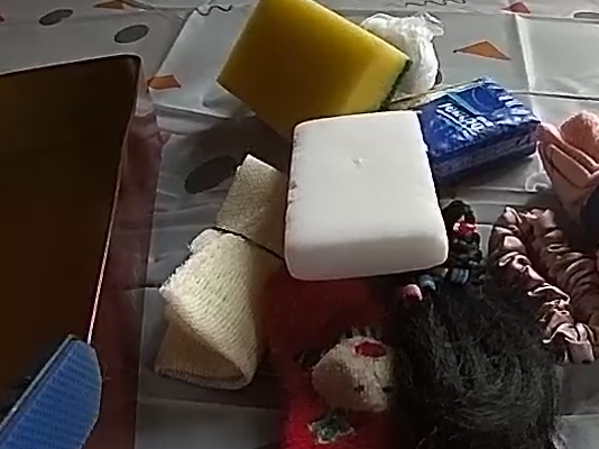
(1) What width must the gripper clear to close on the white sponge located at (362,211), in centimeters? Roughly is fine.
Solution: About 6 cm.
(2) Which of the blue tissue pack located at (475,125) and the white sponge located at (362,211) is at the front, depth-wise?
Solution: That would be the white sponge.
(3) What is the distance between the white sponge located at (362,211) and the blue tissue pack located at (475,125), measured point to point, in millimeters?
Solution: approx 112 mm
